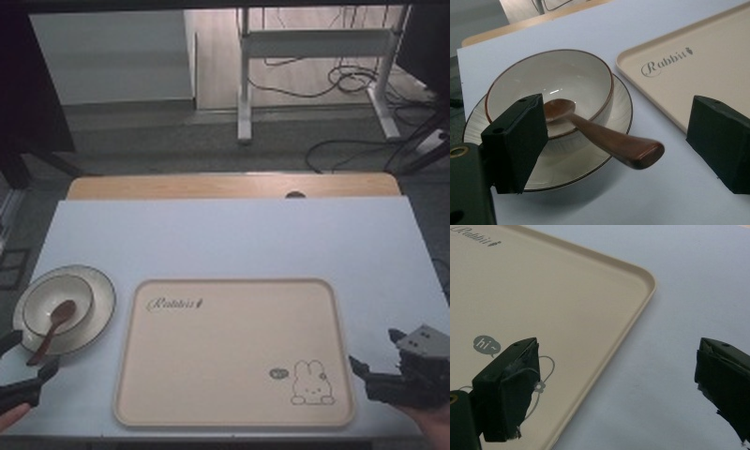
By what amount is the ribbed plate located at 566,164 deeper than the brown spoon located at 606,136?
8.7 cm

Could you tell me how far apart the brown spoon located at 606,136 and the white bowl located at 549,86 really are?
14.1 cm

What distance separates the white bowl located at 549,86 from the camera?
22.9 cm

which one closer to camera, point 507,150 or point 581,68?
point 507,150

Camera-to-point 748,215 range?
16.3 cm

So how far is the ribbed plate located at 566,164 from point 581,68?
10.0 cm

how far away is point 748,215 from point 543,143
17.6 cm

